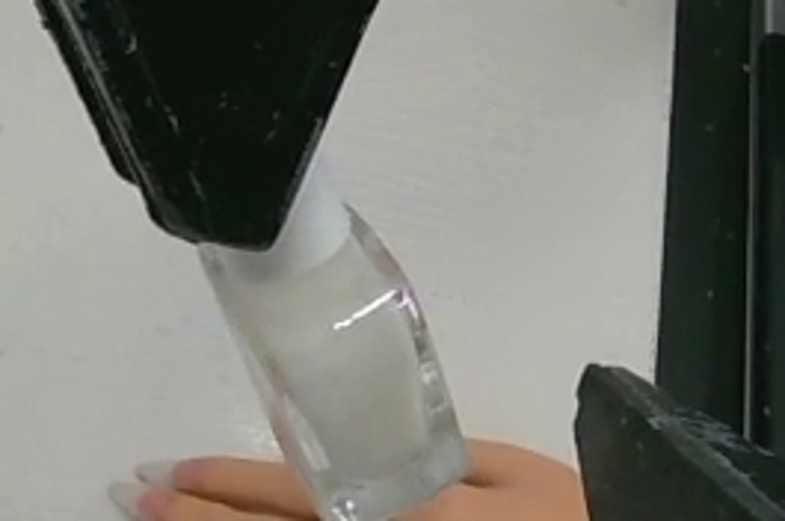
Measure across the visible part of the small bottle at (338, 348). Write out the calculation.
True size ~ 2.1 cm
Edges: (256, 383), (420, 314)
Size in pixels = sqrt((420 - 256)**2 + (383 - 314)**2) = 178 px
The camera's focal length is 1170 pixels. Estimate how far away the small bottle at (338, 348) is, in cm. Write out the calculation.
Depth = focal length * true size / size in pixels = 1170 * 2.1 / 178 = 13.8 cm
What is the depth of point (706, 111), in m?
0.48
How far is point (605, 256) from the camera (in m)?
0.44
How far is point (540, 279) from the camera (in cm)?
42.9
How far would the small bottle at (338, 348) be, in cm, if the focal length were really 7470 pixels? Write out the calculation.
Depth = focal length * true size / size in pixels = 7470 * 2.1 / 178 = 88.1 cm
